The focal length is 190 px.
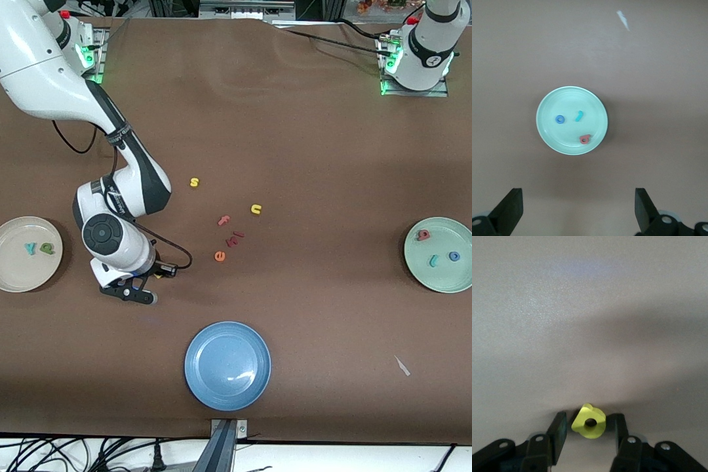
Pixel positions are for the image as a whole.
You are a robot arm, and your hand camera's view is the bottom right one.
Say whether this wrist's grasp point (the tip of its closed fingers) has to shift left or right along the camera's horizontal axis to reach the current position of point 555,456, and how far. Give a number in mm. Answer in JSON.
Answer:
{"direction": "left", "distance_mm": 24}

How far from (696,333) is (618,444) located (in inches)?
3.75

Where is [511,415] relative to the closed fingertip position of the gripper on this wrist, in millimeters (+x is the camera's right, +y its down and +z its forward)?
(-68, -8, 2)

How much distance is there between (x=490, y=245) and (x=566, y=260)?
5.6cm

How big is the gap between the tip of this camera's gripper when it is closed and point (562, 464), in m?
0.045

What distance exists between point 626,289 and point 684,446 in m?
0.134

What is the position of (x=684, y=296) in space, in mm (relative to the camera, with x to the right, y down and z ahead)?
(67, -41, 130)

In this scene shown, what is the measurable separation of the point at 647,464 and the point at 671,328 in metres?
0.090

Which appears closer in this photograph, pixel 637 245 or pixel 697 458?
pixel 637 245

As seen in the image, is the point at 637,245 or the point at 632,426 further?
the point at 632,426

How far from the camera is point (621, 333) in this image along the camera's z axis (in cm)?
14.1

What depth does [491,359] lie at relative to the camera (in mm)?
158

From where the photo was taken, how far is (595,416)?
0.484ft

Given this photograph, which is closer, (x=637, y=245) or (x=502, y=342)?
(x=637, y=245)

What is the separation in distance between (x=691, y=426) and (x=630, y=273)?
12.8 centimetres

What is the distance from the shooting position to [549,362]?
0.152 metres

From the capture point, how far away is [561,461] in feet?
0.554

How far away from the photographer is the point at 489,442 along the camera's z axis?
0.174m

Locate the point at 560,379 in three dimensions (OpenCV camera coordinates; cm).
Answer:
(-2.3, 2.1, 15.4)

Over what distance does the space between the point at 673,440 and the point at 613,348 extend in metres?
0.092

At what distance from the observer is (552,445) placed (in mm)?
124

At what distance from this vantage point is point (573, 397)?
15.5 centimetres

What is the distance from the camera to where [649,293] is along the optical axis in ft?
0.435

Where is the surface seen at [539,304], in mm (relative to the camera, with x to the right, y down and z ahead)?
(-37, -37, 145)

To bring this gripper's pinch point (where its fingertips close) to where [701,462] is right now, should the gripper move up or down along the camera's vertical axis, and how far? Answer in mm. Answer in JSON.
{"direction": "down", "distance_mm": 31}
